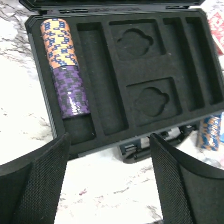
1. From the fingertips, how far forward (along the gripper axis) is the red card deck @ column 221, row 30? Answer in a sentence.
Along where the gripper points, the separation between its tips and the red card deck @ column 221, row 30 is 33.6 cm.
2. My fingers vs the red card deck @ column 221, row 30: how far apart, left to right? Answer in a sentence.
I need to move sideways to line up with the red card deck @ column 221, row 30, and the move is 24.7 cm right.
